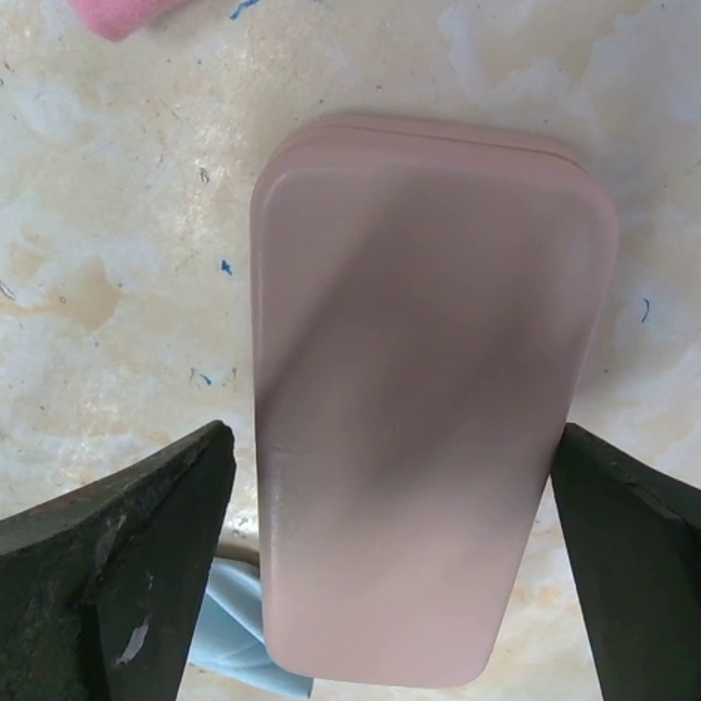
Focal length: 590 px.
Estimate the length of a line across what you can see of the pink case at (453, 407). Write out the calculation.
Real span ≈ 6.8 cm
Edge pixels: (257, 390), (565, 417)
Span in pixels = sqrt((565 - 257)^2 + (417 - 390)^2) = 309 px
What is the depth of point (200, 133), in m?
0.125
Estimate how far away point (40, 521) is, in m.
0.084
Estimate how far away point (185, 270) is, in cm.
14.1
